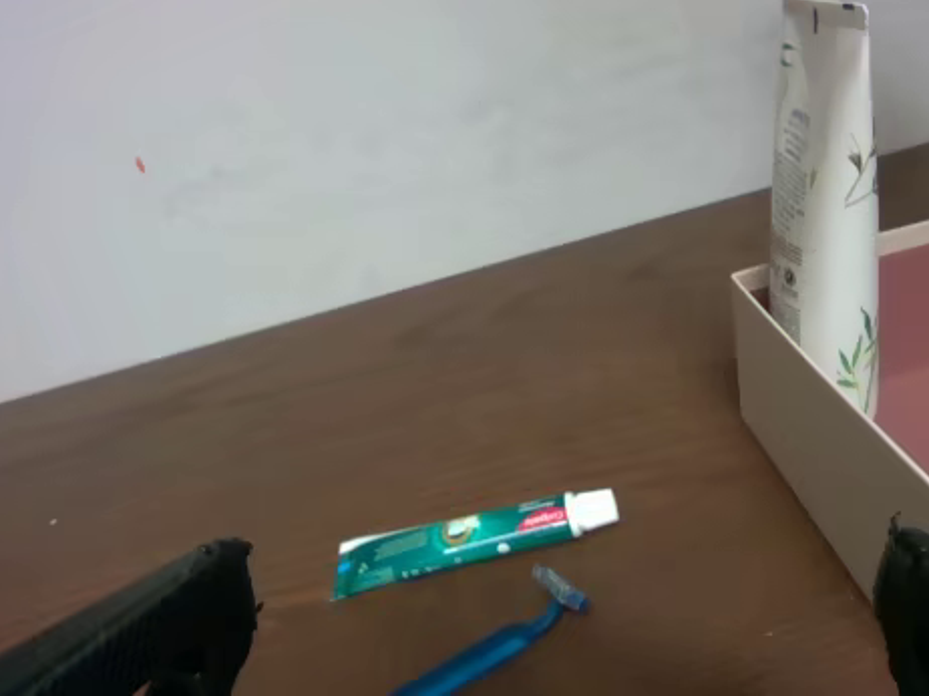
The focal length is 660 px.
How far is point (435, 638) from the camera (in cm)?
28.9
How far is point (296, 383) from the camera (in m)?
0.507
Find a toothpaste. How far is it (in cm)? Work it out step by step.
Location: (397, 556)
Edges: (338, 571), (614, 500)
Size in the image = √((614 − 338)² + (571 − 500)²) = 285 px
Actual size ≈ 14.3 cm
Distance from the camera = focal length × actual size ÷ size in the image = 660 × 14.3 ÷ 285 = 33.1 cm
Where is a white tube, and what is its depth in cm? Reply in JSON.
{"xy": [825, 145], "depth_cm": 23.5}
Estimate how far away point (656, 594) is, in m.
0.285
